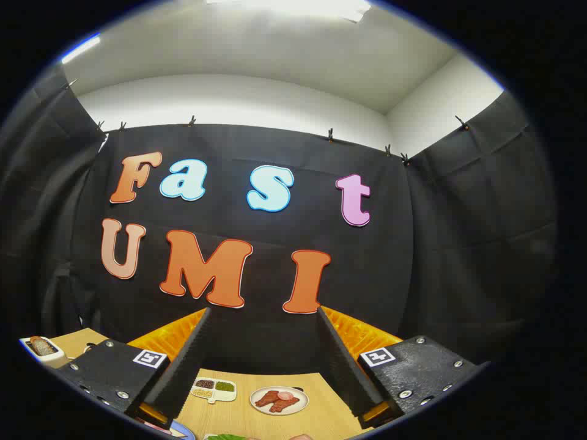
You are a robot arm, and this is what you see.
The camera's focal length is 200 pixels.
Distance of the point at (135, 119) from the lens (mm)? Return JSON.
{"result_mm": 1061}
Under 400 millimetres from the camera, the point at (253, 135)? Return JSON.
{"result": false}
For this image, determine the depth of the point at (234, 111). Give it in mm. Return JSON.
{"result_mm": 1362}
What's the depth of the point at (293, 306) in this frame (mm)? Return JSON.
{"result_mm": 776}
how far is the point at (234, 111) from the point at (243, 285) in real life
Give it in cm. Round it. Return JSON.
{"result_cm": 148}
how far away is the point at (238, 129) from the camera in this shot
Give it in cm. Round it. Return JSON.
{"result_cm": 101}
